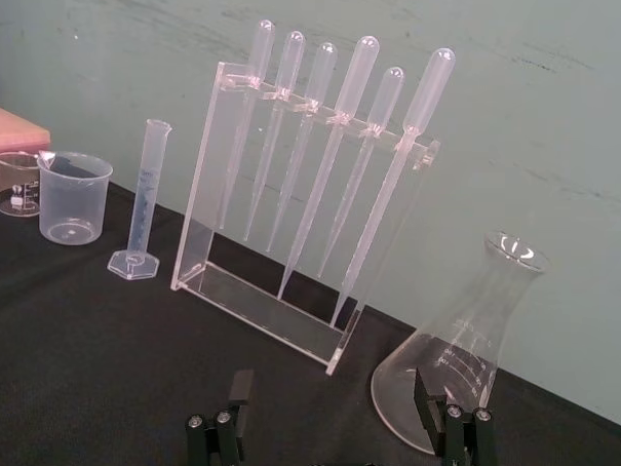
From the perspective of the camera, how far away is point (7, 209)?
0.363 m

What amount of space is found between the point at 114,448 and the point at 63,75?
2.659 ft

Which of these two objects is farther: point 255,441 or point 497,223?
point 497,223

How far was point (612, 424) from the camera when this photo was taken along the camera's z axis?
37.1 cm

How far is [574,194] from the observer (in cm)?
54.0

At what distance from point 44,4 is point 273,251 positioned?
0.631 metres

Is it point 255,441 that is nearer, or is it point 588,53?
point 255,441

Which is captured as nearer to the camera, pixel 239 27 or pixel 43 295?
pixel 43 295

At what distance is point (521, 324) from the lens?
0.615 metres

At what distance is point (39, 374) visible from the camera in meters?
0.241

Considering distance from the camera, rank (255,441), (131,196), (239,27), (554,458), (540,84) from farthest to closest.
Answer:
(239,27), (540,84), (131,196), (554,458), (255,441)

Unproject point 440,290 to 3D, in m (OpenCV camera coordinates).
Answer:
(0.209, 0.093, 0.644)

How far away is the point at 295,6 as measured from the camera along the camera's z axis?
60.1 centimetres

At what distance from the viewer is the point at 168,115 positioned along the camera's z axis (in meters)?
0.736

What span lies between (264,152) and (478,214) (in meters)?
0.406

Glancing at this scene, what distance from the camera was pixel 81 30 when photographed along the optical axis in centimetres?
74.3

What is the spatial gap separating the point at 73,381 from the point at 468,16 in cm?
58.5

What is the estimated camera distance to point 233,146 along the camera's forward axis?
1.008 ft

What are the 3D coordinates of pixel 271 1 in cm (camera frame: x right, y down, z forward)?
(-5.9, -34.9, 61.1)

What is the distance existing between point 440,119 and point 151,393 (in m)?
0.503

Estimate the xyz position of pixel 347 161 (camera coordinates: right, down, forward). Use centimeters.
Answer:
(5.7, -11.0, 62.8)

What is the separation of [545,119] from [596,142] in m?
0.069

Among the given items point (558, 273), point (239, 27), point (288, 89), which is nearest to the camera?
point (288, 89)
